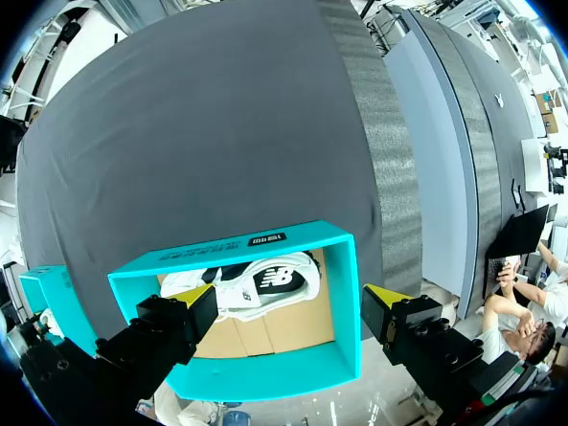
> i need the depth for the white shoe at pixel (264, 282)
In inches, please.
12.8
> Find how much deeper pixel (278, 163) is than pixel (314, 232) in this image. In inches, please.
2.9
> What's the distance to pixel (203, 58) from the camera position in inches?
12.9
> Estimate depth: pixel (373, 132). In inches, please.
14.7
